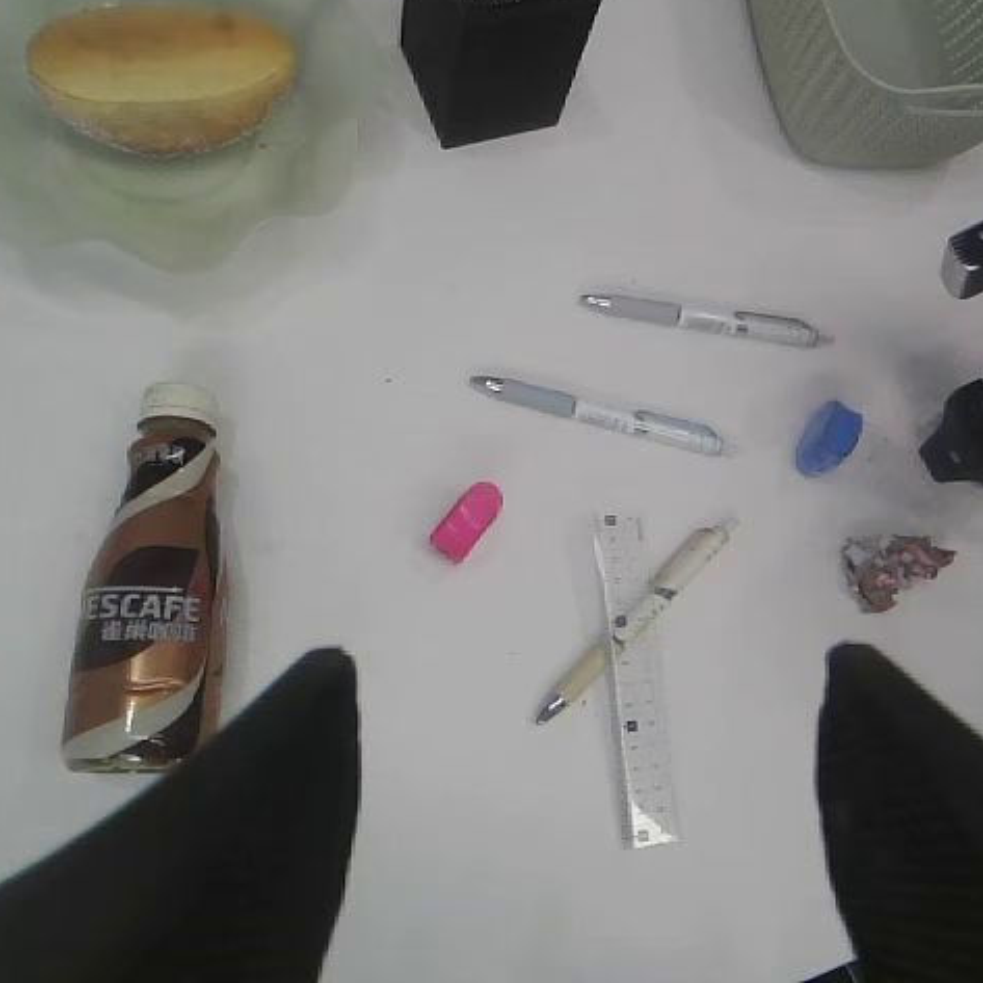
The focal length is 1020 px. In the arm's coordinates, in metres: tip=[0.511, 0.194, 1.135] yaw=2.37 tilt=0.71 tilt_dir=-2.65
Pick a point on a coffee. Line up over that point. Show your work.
Coffee: at (146, 593)
Going straight down, the gripper lands at: (370, 756)
Error right in the picture ≈ -0.095 m
Error up in the picture ≈ 0.061 m
Picture right, in the arm's axes = (cos(yaw), sin(yaw)) = (cos(2.37), sin(2.37)) = (-0.717, 0.697)
Picture up, in the arm's axes = (-sin(yaw), cos(yaw)) = (-0.697, -0.717)
Move = error right × picture right + error up × picture up = -0.095 × (-0.717, 0.697) + 0.061 × (-0.697, -0.717) = (0.026, -0.110) m
Goal = tip + move = (0.511, 0.194) + (0.026, -0.110) = (0.537, 0.084) m
Distance to move = √(0.026² + (-0.110)²) = 0.113 m
Lined up before moving (within 0.02 m)? 0.113 ≥ 0.02, so no
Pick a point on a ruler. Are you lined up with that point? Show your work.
Ruler: at (636, 691)
Going straight down, the gripper lands at: (370, 756)
Error right in the picture ≈ 0.124 m
Error up in the picture ≈ 0.032 m
Picture right, in the arm's axes = (cos(yaw), sin(yaw)) = (cos(2.37), sin(2.37)) = (-0.717, 0.697)
Picture up, in the arm's axes = (-sin(yaw), cos(yaw)) = (-0.697, -0.717)
Move = error right × picture right + error up × picture up = 0.124 × (-0.717, 0.697) + 0.032 × (-0.697, -0.717) = (-0.111, 0.063) m
Goal = tip + move = (0.511, 0.194) + (-0.111, 0.063) = (0.400, 0.257) m
Distance to move = √((-0.111)² + 0.063²) = 0.128 m
Lined up (within 0.02 m)? 0.128 ≥ 0.02, so no
